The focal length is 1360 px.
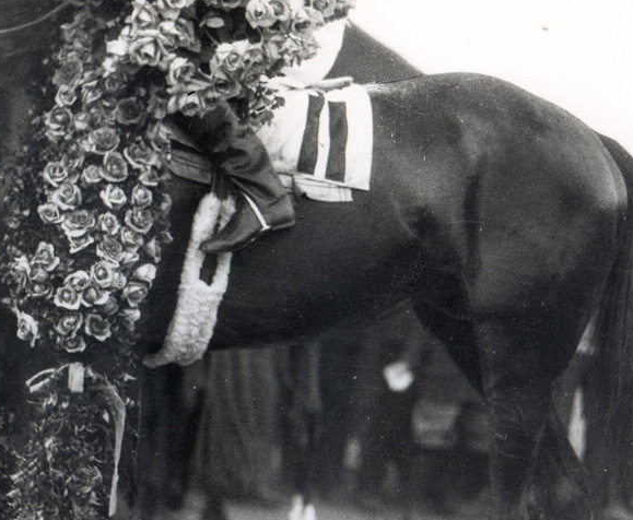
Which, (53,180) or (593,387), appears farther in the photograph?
(593,387)

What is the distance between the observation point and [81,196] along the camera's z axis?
3.88 metres

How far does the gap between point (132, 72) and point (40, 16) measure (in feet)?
1.16

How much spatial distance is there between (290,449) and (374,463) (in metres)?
0.96

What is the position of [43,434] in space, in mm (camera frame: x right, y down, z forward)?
(-798, 510, 3931)

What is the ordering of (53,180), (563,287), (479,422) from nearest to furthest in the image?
1. (53,180)
2. (563,287)
3. (479,422)

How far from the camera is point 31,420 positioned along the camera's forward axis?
3994mm

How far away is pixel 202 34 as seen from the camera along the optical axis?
156 inches

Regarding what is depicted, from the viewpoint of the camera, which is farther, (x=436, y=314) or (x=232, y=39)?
(x=436, y=314)

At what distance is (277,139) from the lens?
14.0ft

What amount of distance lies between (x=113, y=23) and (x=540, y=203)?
1564 millimetres

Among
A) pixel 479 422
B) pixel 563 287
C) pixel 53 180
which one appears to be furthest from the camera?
pixel 479 422

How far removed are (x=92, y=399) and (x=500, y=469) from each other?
56.0 inches

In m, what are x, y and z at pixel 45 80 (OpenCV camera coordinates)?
(-0.82, -0.54, 4.03)

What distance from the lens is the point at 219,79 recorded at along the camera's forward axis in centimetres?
391

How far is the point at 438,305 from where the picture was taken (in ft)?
15.6

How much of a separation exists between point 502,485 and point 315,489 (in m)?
2.92

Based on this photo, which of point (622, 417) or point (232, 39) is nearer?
point (232, 39)

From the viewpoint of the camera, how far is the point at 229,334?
4.36 meters

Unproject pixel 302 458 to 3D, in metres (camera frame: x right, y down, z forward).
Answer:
(-0.07, 0.95, 6.58)

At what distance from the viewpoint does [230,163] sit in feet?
13.4

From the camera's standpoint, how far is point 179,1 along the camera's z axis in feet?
12.6

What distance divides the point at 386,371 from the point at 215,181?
328 centimetres
